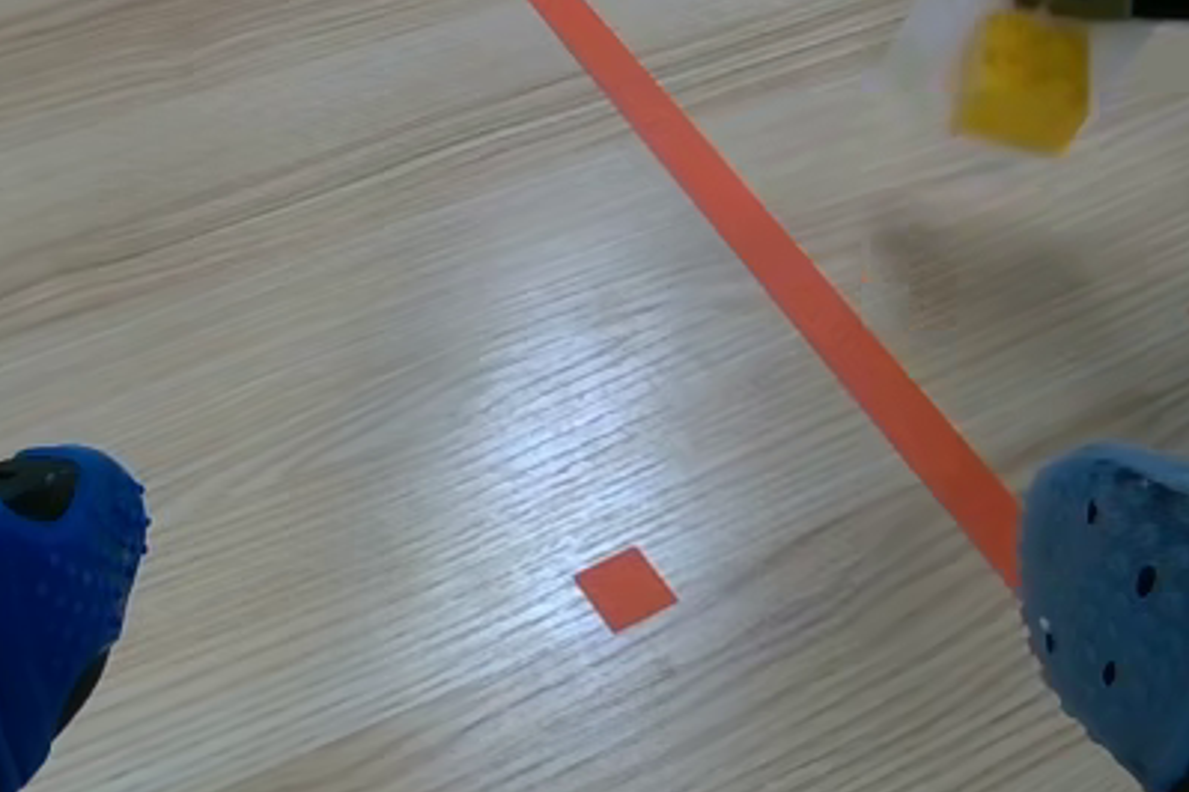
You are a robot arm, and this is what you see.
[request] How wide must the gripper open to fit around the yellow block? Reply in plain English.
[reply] Looks like 3.5 cm.
